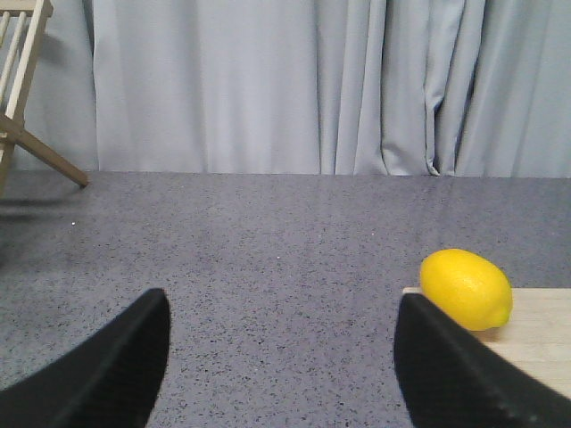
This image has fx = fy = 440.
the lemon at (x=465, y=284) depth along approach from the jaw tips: 23.2 cm.
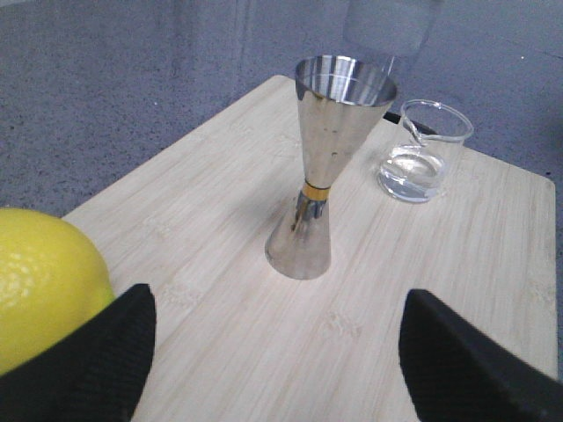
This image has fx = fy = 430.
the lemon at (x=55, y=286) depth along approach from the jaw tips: 4.1 cm.
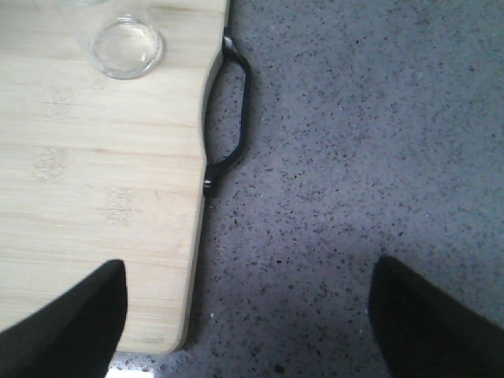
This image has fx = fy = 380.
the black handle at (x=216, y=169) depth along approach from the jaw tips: 10.6 cm.
